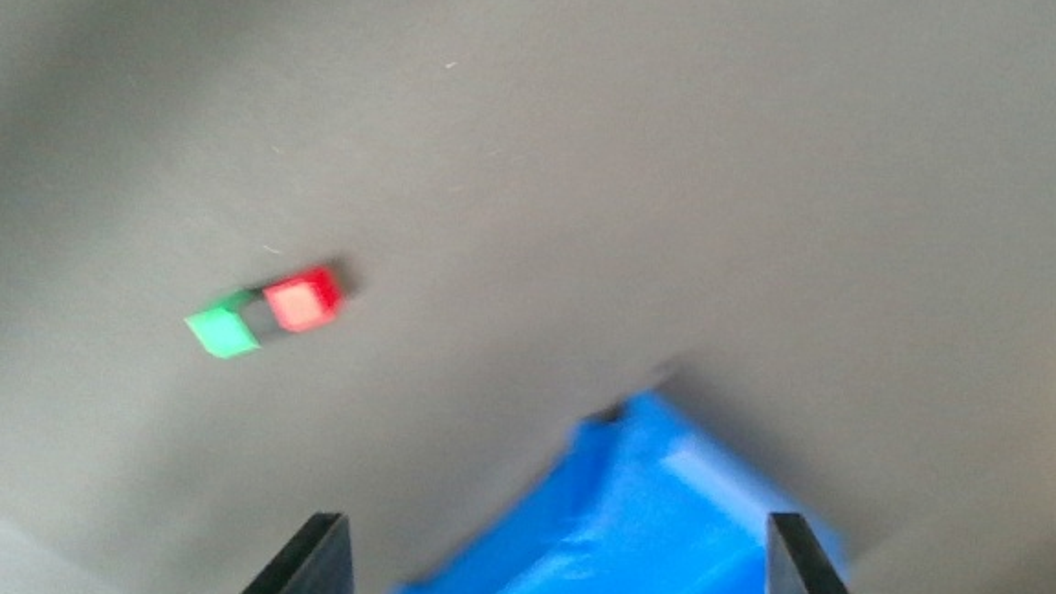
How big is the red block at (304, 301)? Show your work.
Physical span ≈ 5.2 cm
Opposite edges: (274, 314), (338, 287)
Span in pixels = √((338 - 274)² + (314 - 287)²) = 69 px
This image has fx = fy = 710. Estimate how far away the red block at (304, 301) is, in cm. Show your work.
Depth = focal length · physical span / span in pixels = 710 · 5.2 / 69 = 53.5 cm
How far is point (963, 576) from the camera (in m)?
0.731
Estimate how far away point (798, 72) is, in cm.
51.6
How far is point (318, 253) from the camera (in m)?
0.565
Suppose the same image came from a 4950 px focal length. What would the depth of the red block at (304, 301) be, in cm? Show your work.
Depth = focal length · physical span / span in pixels = 4950 · 5.2 / 69 = 373.0 cm
